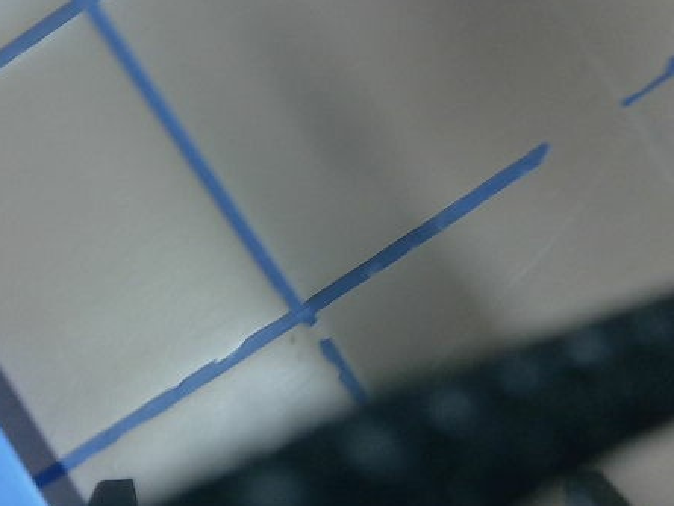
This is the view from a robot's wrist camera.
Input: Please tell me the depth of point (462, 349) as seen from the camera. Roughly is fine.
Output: The camera is 45 centimetres from point (462, 349).
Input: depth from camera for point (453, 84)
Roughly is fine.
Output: Maybe 44 centimetres.
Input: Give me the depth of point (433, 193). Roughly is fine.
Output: I'd estimate 44 centimetres.
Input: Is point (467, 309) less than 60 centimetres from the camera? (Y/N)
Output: Y
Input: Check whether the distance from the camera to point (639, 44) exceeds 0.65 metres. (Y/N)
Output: N
